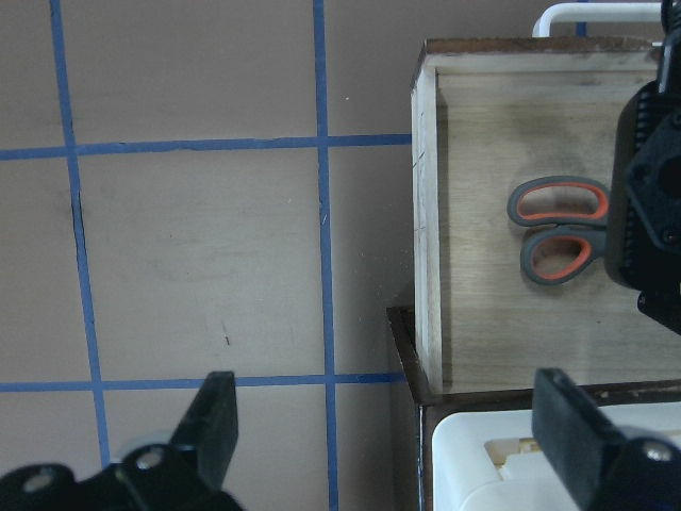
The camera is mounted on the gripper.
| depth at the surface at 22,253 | 48 centimeters |
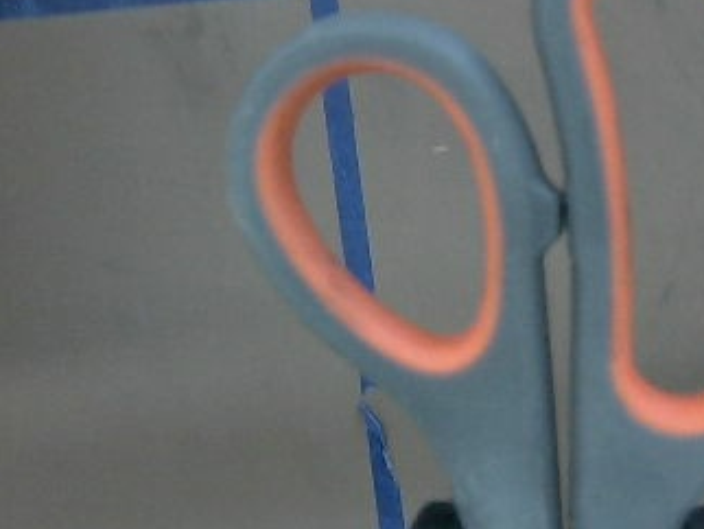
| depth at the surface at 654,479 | 14 centimeters |
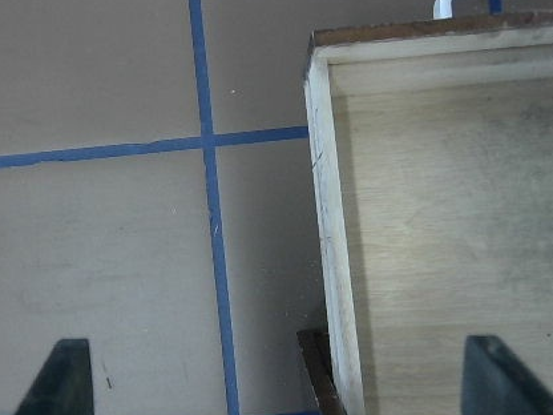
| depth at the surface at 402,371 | 39 centimeters |
